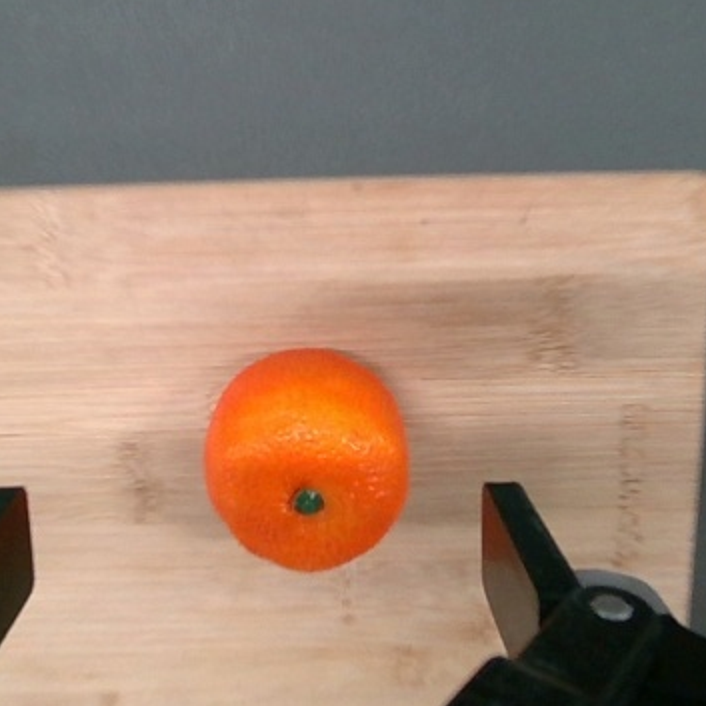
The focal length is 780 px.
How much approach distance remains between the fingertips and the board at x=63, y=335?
Depth-wise, along the approach, the board at x=63, y=335 lies in front of the fingers by 12.3 centimeters.
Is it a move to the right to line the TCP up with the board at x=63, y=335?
no
